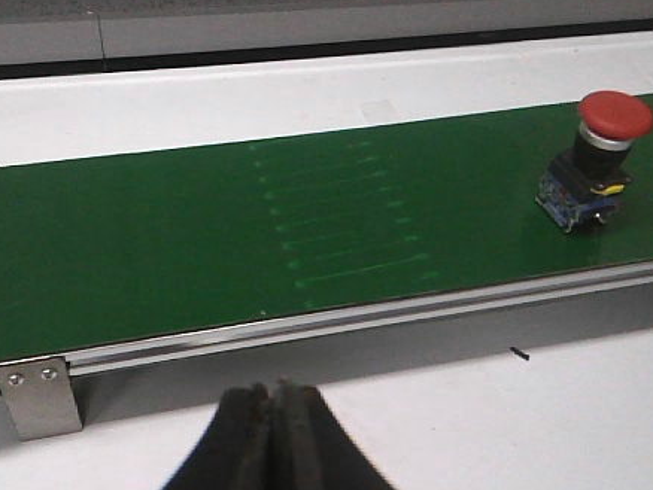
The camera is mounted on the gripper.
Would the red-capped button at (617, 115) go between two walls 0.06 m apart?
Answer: Yep
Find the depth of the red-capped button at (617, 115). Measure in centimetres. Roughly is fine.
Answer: 39 cm
